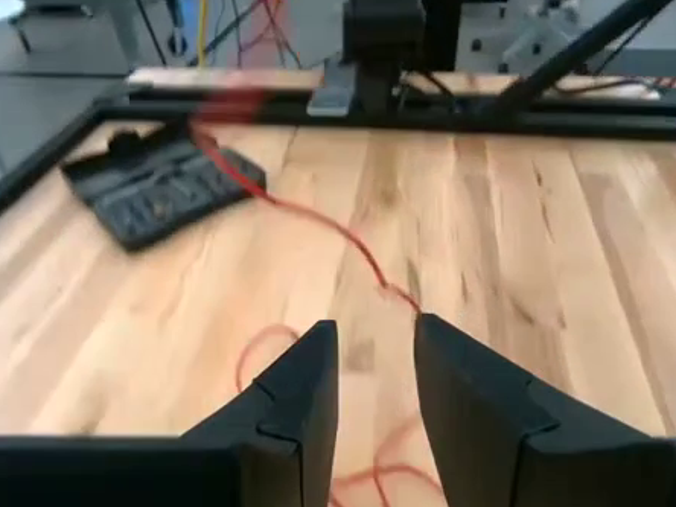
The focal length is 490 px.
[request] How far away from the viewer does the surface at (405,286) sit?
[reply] Around 15.9 in.
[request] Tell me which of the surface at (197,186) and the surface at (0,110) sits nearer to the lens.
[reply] The surface at (197,186).
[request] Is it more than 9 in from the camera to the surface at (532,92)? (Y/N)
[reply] Y.
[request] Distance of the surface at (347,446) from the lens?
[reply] Around 11.9 in.
